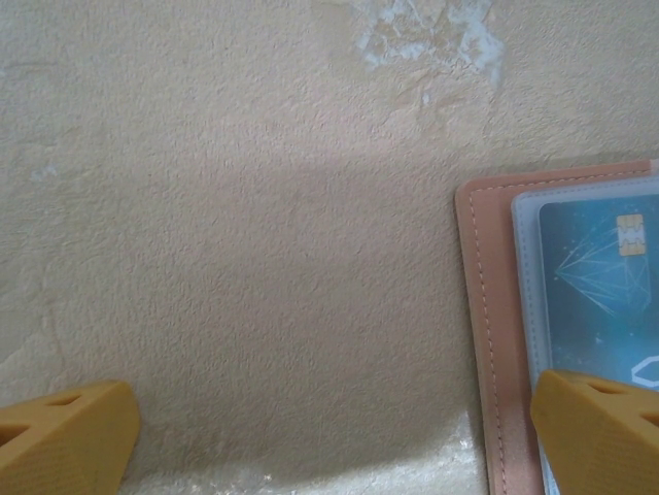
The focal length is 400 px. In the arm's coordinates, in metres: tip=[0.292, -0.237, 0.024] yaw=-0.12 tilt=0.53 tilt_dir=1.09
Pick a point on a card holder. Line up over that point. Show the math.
Card holder: at (484, 200)
Going straight down, the gripper lands at: (321, 380)
Gap right in the image ~ 0.045 m
Gap up in the image ~ 0.048 m
Image right, in the arm's axes = (cos(yaw), sin(yaw)) = (cos(-0.12), sin(-0.12)) = (0.993, -0.120)
Image up, in the arm's axes = (-sin(yaw), cos(yaw)) = (0.120, 0.993)
Move = gap right * image right + gap up * image up = 0.045 * (0.993, -0.120) + 0.048 * (0.120, 0.993) = (0.050, 0.042) m
Target = tip + move = (0.292, -0.237) + (0.050, 0.042) = (0.342, -0.195) m
Length of the move = sqrt(0.050**2 + 0.042**2) = 0.065 m
Lined up to begin with (within 0.02 m)? 0.065 >= 0.02, so no
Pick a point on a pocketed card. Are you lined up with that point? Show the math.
Pocketed card: at (587, 239)
Going straight down, the gripper lands at: (321, 380)
Gap right in the image ~ 0.069 m
Gap up in the image ~ 0.037 m
Image right, in the arm's axes = (cos(yaw), sin(yaw)) = (cos(-0.12), sin(-0.12)) = (0.993, -0.120)
Image up, in the arm's axes = (-sin(yaw), cos(yaw)) = (0.120, 0.993)
Move = gap right * image right + gap up * image up = 0.069 * (0.993, -0.120) + 0.037 * (0.120, 0.993) = (0.073, 0.028) m
Target = tip + move = (0.292, -0.237) + (0.073, 0.028) = (0.365, -0.209) m
Length of the move = sqrt(0.073**2 + 0.028**2) = 0.078 m
Lined up (within 0.02 m)? 0.078 >= 0.02, so no
